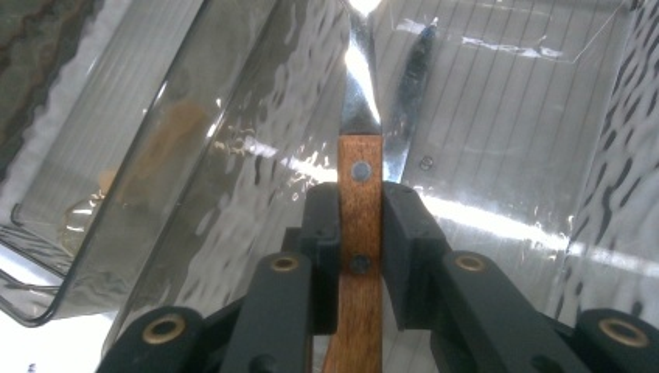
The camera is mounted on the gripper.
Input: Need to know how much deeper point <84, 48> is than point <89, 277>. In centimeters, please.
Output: 11.5cm
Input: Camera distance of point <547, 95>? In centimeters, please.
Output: 18.1cm
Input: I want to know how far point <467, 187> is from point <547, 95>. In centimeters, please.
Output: 6.7cm
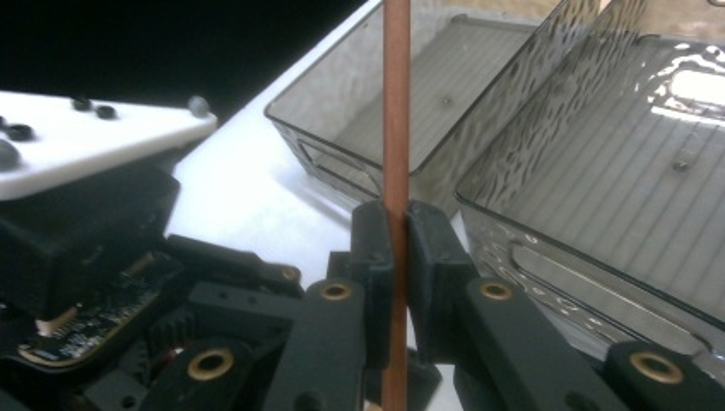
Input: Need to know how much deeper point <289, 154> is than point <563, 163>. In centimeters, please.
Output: 10.5cm
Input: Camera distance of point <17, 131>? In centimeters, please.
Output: 9.1cm
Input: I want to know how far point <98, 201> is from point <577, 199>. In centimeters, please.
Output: 26.3cm
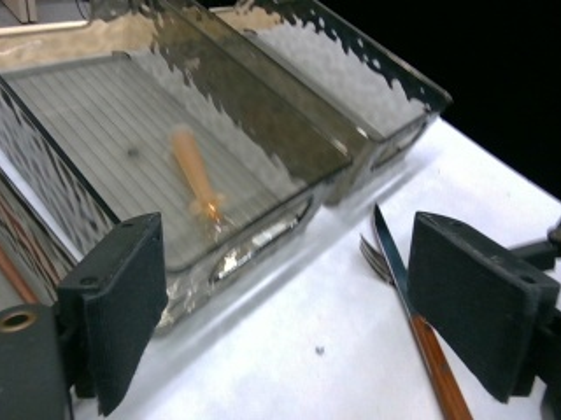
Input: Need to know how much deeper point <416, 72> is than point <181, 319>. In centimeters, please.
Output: 16.4cm
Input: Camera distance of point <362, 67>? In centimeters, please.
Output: 41.7cm
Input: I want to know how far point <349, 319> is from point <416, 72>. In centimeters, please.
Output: 25.7cm
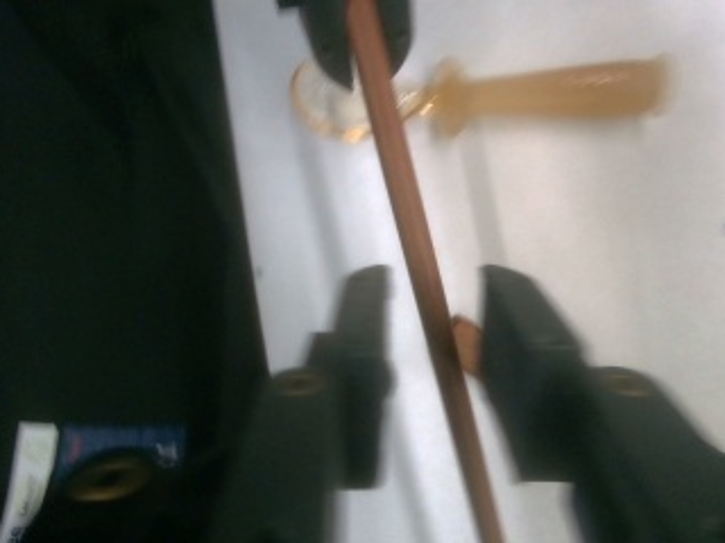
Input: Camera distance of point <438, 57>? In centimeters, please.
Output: 17.8cm
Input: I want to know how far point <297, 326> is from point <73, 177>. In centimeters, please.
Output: 10.1cm
